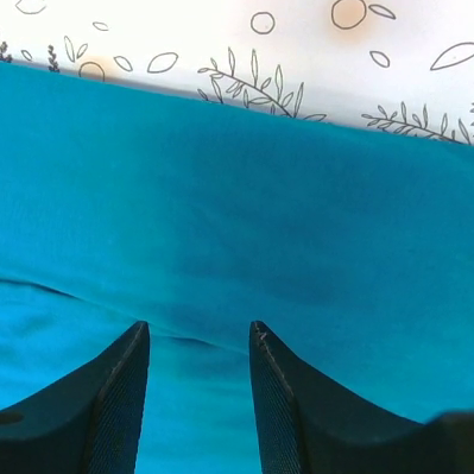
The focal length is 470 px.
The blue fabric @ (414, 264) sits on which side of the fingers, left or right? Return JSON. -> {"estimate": "right"}
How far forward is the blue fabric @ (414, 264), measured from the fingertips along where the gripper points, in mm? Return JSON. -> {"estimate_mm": 13}
